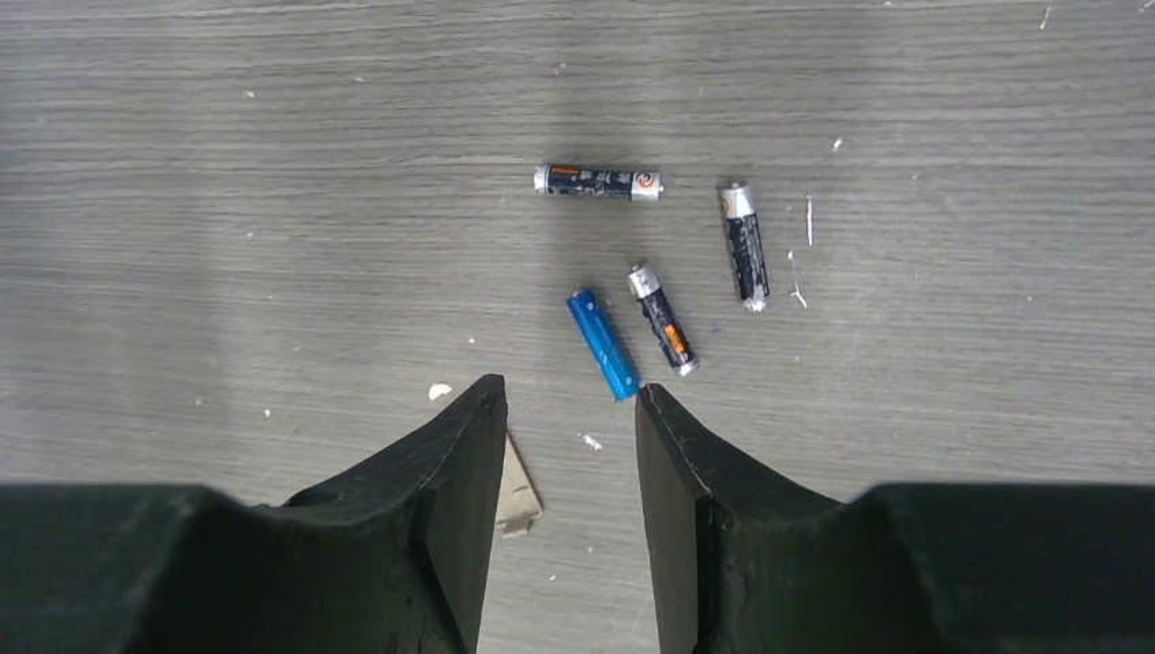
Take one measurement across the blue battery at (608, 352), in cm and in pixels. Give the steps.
True size ≈ 4.3 cm
Opposite edges: (576, 291), (630, 395)
Size in pixels = √((630 - 576)² + (395 - 291)²) = 117 px
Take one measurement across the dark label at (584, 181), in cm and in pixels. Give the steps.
True size ≈ 2.8 cm
Opposite edges: (548, 179), (631, 184)
Size in pixels = √((631 - 548)² + (184 - 179)²) = 83 px
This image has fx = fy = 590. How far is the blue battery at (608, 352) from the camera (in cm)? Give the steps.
Distance = focal length × true size / size in pixels = 590 × 4.3 / 117 = 21.7 cm
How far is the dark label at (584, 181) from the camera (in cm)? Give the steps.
Distance = focal length × true size / size in pixels = 590 × 2.8 / 83 = 19.9 cm
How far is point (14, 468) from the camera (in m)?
0.294
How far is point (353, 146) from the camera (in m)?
0.216
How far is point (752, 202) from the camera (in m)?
0.191
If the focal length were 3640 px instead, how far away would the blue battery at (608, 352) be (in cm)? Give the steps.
Distance = focal length × true size / size in pixels = 3640 × 4.3 / 117 = 133.8 cm
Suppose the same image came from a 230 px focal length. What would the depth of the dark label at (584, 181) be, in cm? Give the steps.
Distance = focal length × true size / size in pixels = 230 × 2.8 / 83 = 7.8 cm
